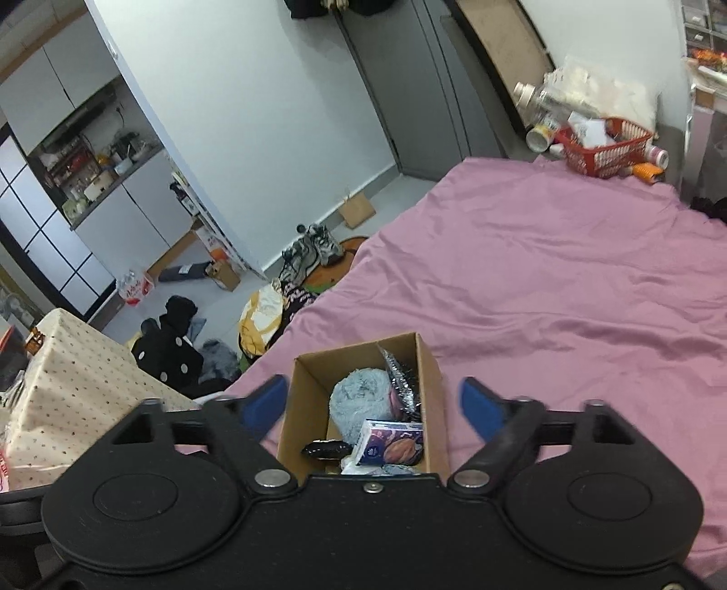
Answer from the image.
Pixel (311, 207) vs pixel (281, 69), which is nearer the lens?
pixel (281, 69)
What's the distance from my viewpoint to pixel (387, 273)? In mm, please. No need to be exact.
548 millimeters
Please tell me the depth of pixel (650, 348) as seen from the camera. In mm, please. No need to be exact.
289 millimeters
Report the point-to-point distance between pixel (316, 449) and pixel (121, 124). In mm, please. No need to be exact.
2821 millimeters
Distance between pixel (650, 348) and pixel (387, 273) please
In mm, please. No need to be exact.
403 millimeters
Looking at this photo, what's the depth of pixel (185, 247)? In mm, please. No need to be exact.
2198 millimeters
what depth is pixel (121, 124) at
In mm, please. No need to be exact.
1798 millimeters
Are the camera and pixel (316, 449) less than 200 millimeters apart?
no
